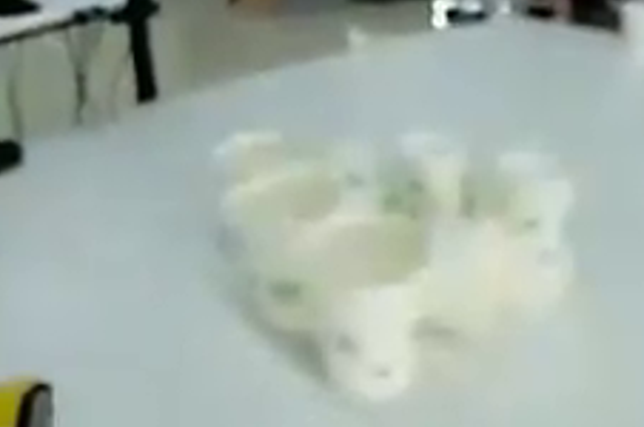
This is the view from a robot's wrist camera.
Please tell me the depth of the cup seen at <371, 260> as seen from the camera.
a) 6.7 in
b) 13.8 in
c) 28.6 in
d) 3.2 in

b) 13.8 in

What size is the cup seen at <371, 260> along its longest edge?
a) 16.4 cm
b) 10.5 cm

b) 10.5 cm

